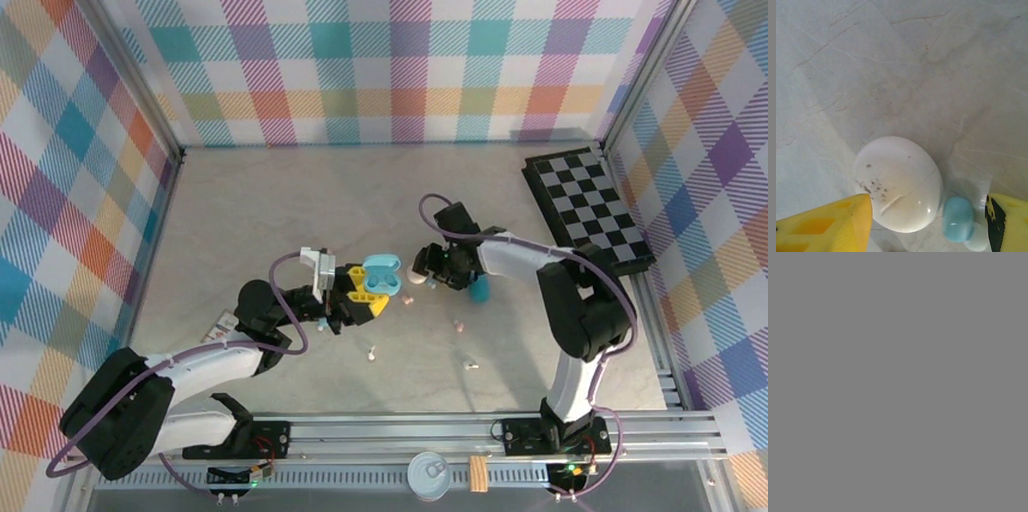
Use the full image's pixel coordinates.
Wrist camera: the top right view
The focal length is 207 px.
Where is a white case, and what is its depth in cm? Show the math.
Pixel: (898, 181)
Endpoints: (872, 141), (926, 225)
Size in pixels = √((926 - 872)² + (225 - 141)²) = 100 px
Real size ≈ 4.7 cm
Distance = focal length × real size / size in pixels = 207 × 4.7 / 100 = 9.7 cm
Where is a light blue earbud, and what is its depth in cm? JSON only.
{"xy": [958, 217], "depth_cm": 9.7}
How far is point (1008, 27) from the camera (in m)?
0.074
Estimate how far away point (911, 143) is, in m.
0.098
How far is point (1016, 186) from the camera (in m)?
0.088
